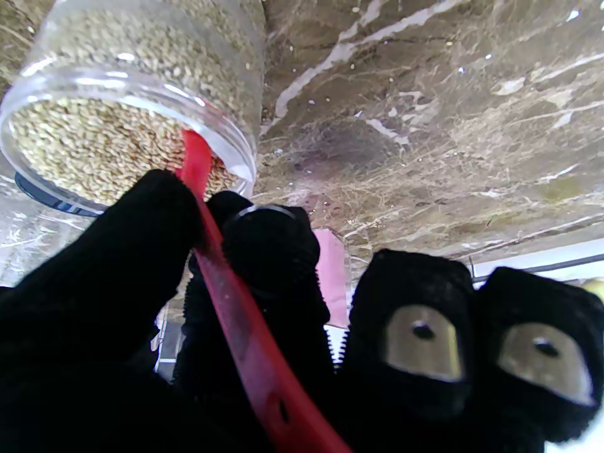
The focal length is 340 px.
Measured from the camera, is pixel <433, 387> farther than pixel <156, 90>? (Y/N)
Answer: N
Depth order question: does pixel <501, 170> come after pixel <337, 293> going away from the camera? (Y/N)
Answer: N
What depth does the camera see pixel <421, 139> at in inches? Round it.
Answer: 10 in
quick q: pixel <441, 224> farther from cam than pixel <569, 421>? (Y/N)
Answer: Y
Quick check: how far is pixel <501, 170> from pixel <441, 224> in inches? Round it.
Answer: 4 in
